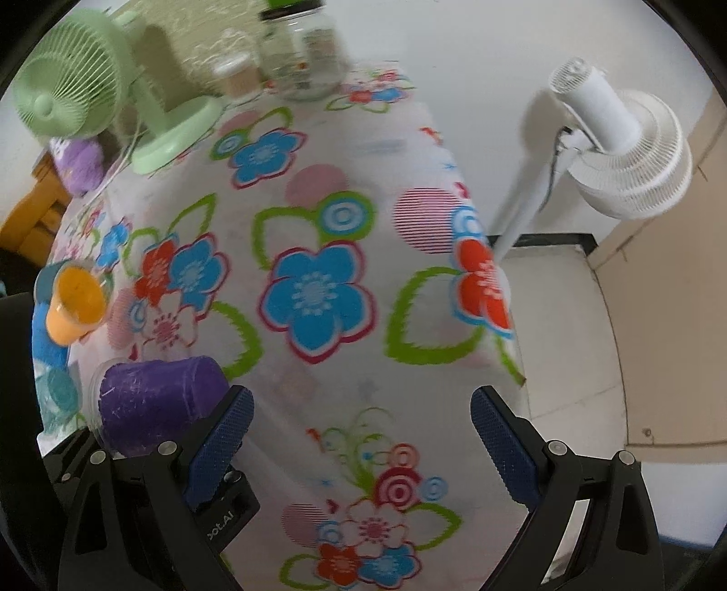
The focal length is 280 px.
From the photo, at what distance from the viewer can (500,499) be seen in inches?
5.13

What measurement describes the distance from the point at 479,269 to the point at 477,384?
0.078 meters

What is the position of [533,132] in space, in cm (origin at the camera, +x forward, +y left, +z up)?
(44.5, -38.9, 40.4)

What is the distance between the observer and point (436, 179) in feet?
0.690

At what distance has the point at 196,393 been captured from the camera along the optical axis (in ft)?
0.396

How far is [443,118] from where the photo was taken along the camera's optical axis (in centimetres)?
44.2

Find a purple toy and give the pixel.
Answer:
[79, 164]

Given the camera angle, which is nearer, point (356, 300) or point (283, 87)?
point (356, 300)

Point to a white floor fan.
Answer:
(618,150)

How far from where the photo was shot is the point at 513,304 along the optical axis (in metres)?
0.921

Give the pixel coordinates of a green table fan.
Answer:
[91,91]

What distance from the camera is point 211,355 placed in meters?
0.178

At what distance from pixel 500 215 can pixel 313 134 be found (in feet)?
2.332

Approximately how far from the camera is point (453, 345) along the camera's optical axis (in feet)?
0.545

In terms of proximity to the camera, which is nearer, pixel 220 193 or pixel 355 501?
pixel 355 501

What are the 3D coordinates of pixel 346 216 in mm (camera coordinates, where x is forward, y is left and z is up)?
(204, 11, 72)

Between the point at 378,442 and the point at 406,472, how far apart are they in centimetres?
2.6

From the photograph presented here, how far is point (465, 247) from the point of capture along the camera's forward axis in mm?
187

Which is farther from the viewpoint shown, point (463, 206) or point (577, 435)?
point (577, 435)

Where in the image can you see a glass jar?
(304, 59)

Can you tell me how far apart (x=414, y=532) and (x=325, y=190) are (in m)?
0.258
